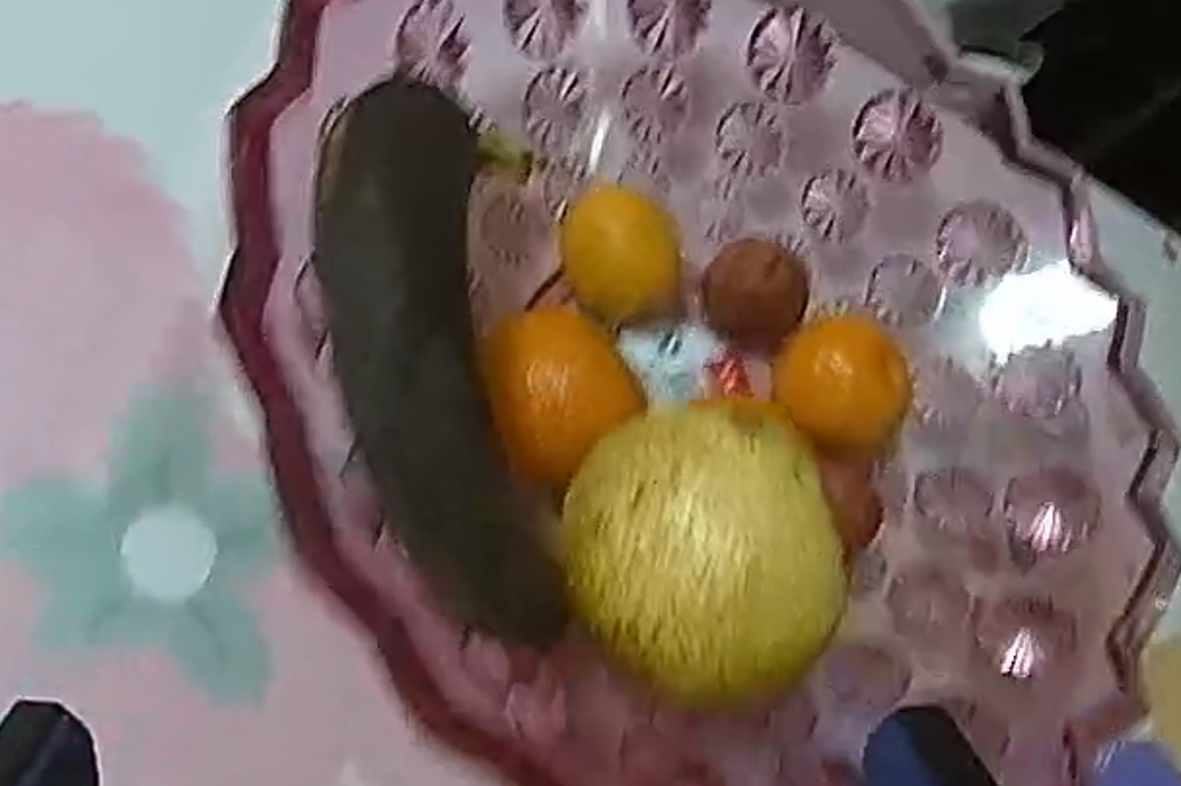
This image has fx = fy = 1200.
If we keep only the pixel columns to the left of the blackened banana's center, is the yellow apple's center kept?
no
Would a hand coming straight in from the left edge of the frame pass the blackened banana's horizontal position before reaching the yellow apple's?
yes
